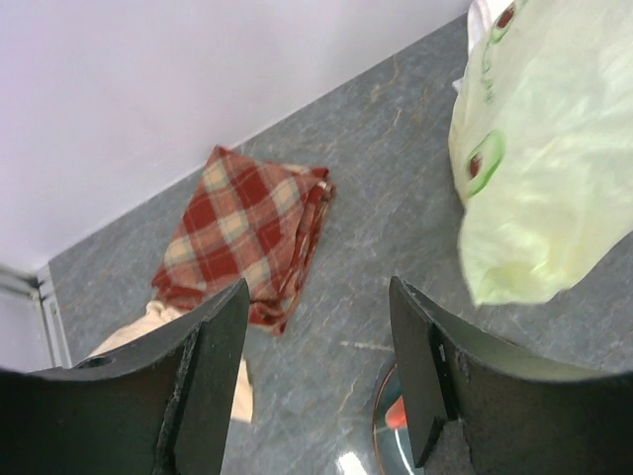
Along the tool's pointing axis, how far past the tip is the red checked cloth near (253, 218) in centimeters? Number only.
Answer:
30.0
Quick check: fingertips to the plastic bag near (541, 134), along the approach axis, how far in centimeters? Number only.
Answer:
17.0
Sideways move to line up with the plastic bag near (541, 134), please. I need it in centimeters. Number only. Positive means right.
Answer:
17.1
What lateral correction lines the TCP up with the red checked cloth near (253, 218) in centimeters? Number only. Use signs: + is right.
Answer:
-9.7
